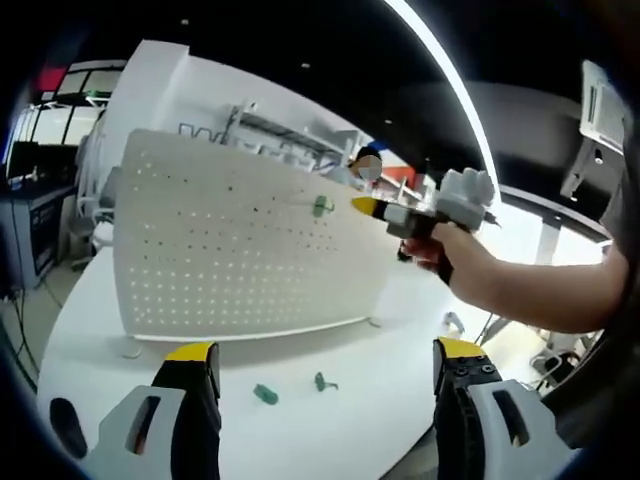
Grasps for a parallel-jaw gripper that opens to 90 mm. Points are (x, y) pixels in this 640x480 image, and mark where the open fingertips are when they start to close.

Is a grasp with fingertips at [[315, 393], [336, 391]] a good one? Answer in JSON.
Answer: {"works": false, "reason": "misses"}

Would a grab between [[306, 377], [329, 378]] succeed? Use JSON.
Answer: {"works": true}

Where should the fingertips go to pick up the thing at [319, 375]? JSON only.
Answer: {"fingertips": [[309, 380], [329, 378]]}

